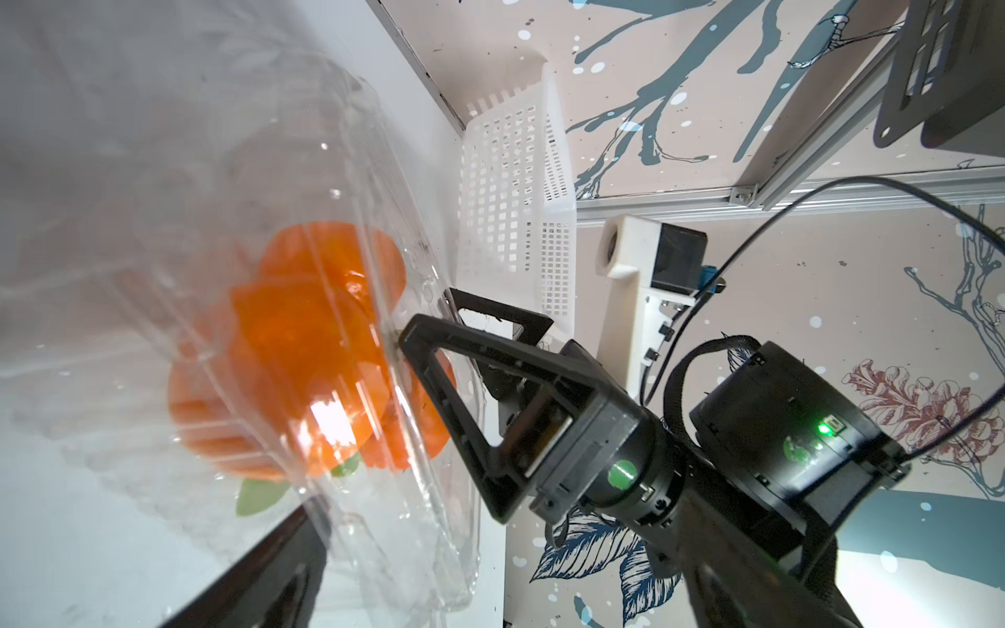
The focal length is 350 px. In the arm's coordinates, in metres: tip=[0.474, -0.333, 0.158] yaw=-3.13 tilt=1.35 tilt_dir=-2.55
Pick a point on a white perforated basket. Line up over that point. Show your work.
White perforated basket: at (518, 192)
Where the gripper would land: (141, 463)
Error right in the picture ≈ 0.240 m
Error up in the picture ≈ 0.182 m
Picture right, in the arm's axes = (cos(yaw), sin(yaw)) = (cos(-3.13), sin(-3.13)) = (-1.000, -0.012)
Picture up, in the arm's axes = (-sin(yaw), cos(yaw)) = (0.012, -1.000)
Move = error right × picture right + error up × picture up = 0.240 × (-1.000, -0.012) + 0.182 × (0.012, -1.000) = (-0.238, -0.185) m
Goal = tip + move = (0.474, -0.333) + (-0.238, -0.185) = (0.236, -0.518) m
Length of the move = √((-0.238)² + (-0.185)²) = 0.301 m
Lined up before moving (within 0.02 m)? 0.301 ≥ 0.02, so no
